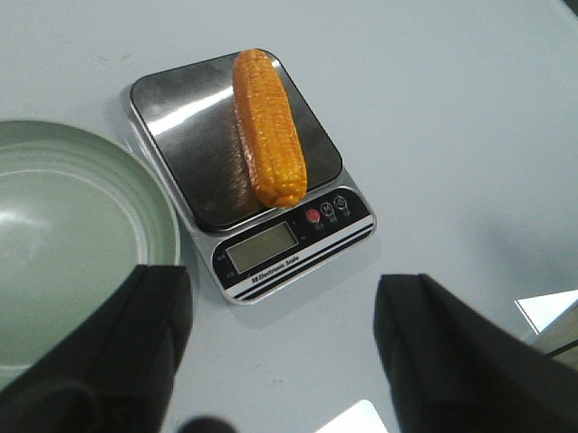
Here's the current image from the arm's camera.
more distant of point (341, 340) / point (398, 292): point (341, 340)
lens-to-point (43, 35) distance: 0.387 m
depth to point (302, 408): 0.327 m
